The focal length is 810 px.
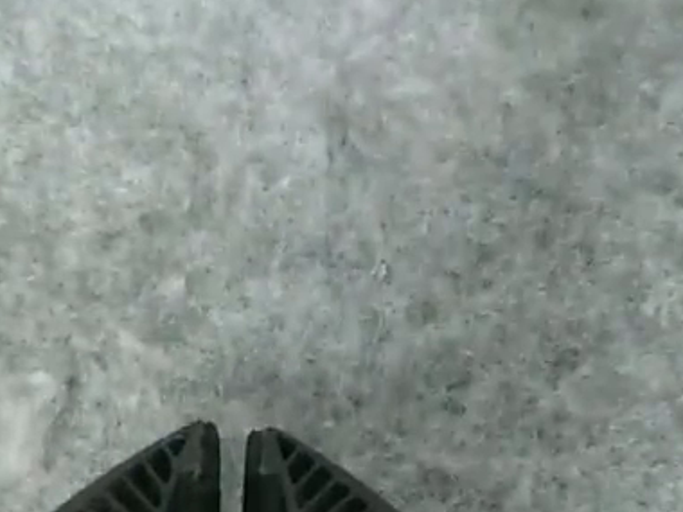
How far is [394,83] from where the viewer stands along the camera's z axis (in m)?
0.150

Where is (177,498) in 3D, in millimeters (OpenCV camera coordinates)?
(-23, 34, 109)

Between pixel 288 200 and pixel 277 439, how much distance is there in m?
0.044

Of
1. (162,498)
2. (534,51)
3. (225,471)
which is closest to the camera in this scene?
(162,498)

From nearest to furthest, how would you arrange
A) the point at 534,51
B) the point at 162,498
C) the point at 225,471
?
the point at 162,498 → the point at 225,471 → the point at 534,51

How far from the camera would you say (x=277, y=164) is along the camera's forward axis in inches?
5.69

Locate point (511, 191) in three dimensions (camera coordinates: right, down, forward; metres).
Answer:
(0.030, -0.011, 0.148)

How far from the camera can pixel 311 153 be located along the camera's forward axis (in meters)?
0.146

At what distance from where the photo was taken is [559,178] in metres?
0.150

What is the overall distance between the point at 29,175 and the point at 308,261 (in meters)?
0.051

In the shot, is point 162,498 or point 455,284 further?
point 455,284

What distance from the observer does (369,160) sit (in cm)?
14.6

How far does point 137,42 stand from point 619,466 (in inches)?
4.42

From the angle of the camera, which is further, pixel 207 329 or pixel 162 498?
pixel 207 329

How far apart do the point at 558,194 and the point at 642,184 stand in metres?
0.016

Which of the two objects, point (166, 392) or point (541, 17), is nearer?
point (166, 392)

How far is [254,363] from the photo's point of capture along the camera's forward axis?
0.137m

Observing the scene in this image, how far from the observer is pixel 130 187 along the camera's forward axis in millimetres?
141

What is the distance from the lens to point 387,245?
14.4 centimetres

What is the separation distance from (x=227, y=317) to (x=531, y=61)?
0.072 metres

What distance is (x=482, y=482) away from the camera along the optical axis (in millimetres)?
138

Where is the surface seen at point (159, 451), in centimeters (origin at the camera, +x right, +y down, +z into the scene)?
(-2.6, 2.8, 11.4)

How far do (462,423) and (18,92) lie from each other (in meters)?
0.096
